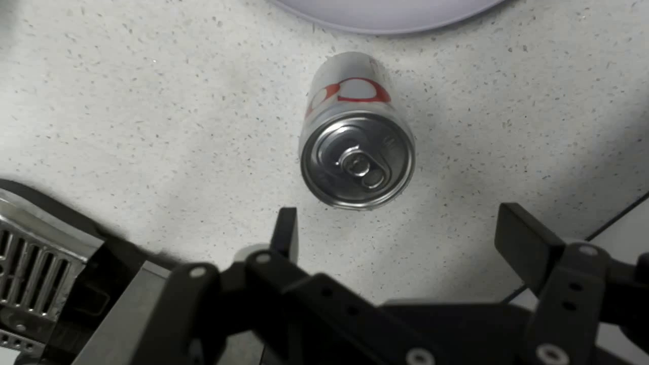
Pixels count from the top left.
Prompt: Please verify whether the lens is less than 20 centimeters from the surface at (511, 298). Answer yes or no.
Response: no

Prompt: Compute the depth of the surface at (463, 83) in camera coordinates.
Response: around 25.7 centimeters

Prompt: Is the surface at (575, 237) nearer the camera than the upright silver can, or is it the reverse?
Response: the upright silver can

